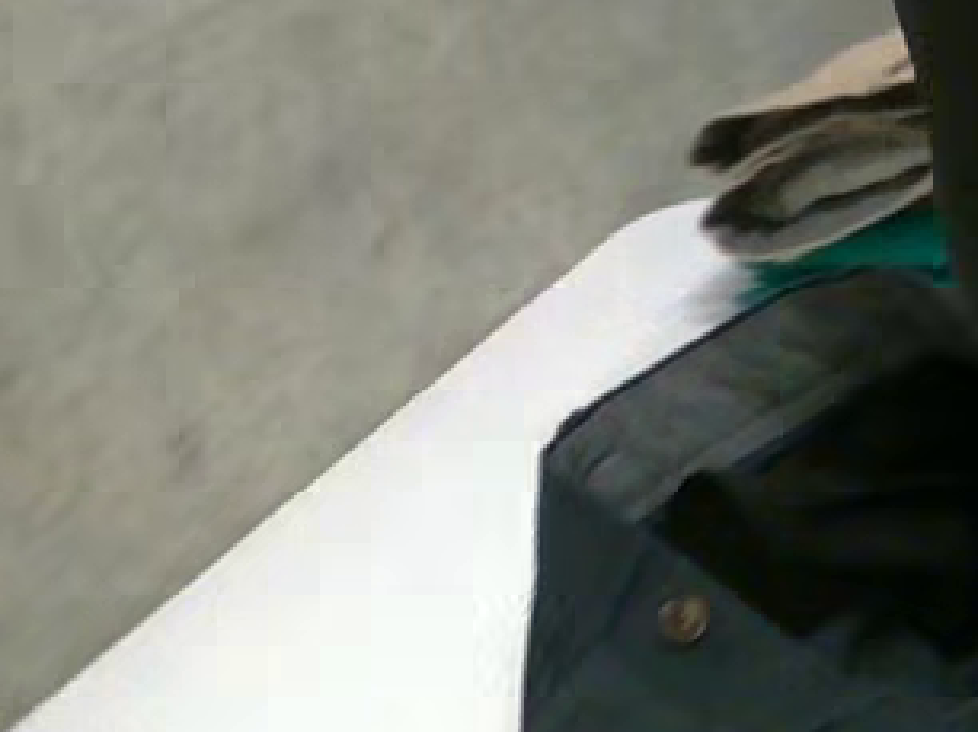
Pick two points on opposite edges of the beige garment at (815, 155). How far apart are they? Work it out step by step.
Actual size ≈ 7.9 cm
Endpoints: (784, 90), (851, 231)
Apparent size = √((851 - 784)² + (231 - 90)²) = 156 px
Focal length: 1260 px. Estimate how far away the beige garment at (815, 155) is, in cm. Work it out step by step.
Distance = focal length · actual size / apparent size = 1260 · 7.9 / 156 = 63.8 cm
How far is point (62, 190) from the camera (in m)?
0.752
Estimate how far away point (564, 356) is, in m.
0.807
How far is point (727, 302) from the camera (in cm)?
75.5
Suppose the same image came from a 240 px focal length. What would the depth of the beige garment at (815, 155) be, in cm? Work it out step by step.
Distance = focal length · actual size / apparent size = 240 · 7.9 / 156 = 12.2 cm
